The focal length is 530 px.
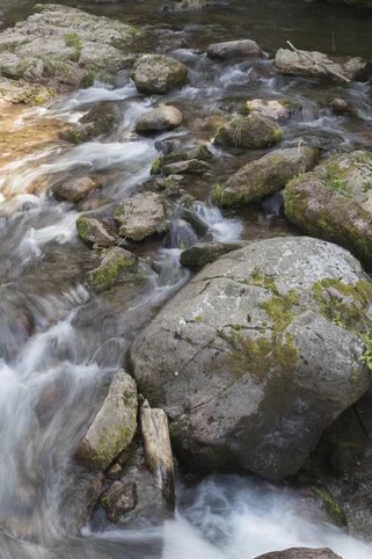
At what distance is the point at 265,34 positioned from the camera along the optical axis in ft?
42.5

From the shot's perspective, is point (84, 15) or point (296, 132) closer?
point (296, 132)

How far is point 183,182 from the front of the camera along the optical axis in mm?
7526

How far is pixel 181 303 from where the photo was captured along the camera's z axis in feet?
16.1

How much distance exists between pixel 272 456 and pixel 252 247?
2.01 metres

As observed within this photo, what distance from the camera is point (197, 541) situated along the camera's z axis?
4.10 meters

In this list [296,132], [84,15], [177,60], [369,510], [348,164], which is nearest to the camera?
[369,510]

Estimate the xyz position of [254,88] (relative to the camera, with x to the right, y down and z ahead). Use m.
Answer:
(1.35, -3.77, 10.39)

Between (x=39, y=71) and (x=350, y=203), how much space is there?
301 inches

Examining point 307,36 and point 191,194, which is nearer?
point 191,194

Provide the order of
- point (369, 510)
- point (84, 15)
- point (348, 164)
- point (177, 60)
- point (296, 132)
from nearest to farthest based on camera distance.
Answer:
point (369, 510) < point (348, 164) < point (296, 132) < point (177, 60) < point (84, 15)

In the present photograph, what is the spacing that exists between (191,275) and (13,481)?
279 centimetres

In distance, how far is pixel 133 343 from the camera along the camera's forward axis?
4933 mm

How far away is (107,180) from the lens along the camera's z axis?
7847 mm

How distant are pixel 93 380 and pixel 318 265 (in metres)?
2.36

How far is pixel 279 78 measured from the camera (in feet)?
35.0

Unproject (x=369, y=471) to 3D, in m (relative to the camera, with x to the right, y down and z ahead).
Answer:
(1.50, 1.57, 4.44)

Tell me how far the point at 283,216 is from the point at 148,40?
8071 millimetres

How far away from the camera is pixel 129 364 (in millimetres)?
4847

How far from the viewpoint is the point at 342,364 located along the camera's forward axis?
14.3ft

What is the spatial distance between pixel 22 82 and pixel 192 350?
26.9ft

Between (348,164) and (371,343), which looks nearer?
(371,343)

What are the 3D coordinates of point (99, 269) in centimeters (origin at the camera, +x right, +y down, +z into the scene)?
(-98, -11, 605)
